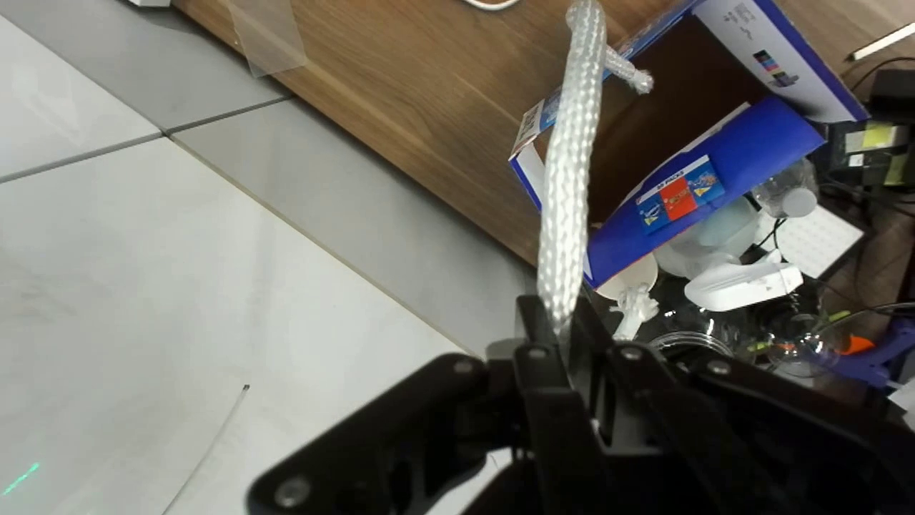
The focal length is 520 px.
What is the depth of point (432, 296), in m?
0.65
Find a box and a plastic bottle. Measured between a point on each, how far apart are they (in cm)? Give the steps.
Box: at (700, 138), depth ~ 52.0 cm
Plastic bottle: at (786, 195), depth ~ 49.9 cm
Difference in the image plane ~ 9.3 cm
Depth difference = 52.0 - 49.9 = 2.1 cm
Total distance = sqrt(difference in the image plane**2 + depth difference**2) = sqrt(9.3**2 + 2.1**2) = 9.5 cm
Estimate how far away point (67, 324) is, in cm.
35.9
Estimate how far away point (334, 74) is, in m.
0.75
